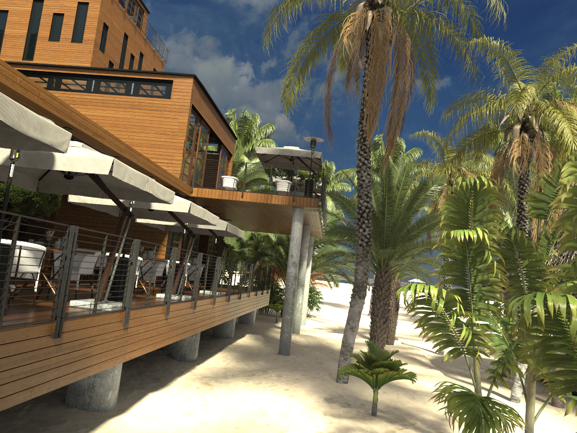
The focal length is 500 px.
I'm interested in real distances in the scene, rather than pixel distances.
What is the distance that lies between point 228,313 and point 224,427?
6.42 m

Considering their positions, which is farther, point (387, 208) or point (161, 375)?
point (387, 208)

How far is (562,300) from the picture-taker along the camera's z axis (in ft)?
11.4

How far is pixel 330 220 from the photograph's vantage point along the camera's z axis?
30112 mm

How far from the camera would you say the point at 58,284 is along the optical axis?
516cm

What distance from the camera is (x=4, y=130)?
5.05 m

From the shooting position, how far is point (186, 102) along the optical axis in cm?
1698

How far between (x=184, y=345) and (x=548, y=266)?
9.35 m

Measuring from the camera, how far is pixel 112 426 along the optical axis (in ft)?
24.1

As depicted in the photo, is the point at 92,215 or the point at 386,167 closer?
the point at 386,167

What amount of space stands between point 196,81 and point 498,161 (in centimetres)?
1022

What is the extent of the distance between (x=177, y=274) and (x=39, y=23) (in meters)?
23.0

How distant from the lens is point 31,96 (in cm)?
780

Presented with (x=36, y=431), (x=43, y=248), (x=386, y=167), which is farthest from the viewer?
(x=386, y=167)

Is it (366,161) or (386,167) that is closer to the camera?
(366,161)

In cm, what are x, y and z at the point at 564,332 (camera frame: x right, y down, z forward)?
(217, 91, 398)

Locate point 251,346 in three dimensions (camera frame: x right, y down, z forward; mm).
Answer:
(-1220, 4330, 16863)

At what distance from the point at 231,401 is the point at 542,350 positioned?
697cm

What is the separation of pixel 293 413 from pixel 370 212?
5.76 m

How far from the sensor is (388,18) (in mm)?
13344

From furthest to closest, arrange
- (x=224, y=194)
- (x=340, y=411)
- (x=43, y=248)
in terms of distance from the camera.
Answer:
(x=224, y=194), (x=340, y=411), (x=43, y=248)

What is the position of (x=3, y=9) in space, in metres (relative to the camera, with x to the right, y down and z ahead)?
(-15.38, -11.19, 27.00)

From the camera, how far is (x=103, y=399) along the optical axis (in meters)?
8.17
